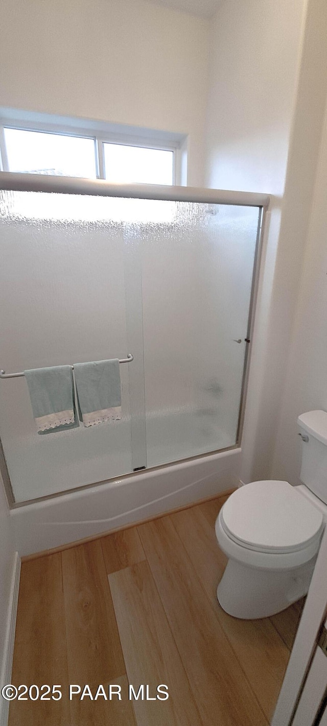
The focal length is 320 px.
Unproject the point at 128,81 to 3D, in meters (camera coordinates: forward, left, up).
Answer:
(1.61, 0.18, 1.41)

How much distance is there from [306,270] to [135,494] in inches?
54.4

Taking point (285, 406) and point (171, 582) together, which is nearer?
point (171, 582)

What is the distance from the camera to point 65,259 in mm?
1340

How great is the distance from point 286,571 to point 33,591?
1030 millimetres

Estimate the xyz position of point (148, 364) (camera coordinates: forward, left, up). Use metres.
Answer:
(1.67, 0.08, -0.01)

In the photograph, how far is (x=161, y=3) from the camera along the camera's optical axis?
1.56 m

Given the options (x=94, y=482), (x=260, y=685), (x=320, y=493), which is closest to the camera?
(x=260, y=685)

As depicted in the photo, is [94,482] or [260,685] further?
[94,482]

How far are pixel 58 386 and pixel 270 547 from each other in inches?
38.6

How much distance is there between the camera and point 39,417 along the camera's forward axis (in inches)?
51.7

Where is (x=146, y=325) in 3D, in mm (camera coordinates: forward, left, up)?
(1610, 83, 189)

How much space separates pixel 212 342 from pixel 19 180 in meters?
1.17

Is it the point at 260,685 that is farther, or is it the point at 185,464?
the point at 185,464

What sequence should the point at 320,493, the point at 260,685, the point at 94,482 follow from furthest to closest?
1. the point at 94,482
2. the point at 320,493
3. the point at 260,685

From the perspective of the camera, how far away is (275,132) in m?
1.33

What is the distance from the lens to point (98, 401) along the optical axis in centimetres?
141

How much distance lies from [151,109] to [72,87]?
408mm

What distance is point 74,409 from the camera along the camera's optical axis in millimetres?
1380

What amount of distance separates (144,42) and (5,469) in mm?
2134

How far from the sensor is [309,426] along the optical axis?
1352 millimetres

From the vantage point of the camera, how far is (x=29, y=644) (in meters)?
1.17

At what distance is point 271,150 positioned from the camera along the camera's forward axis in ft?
4.47
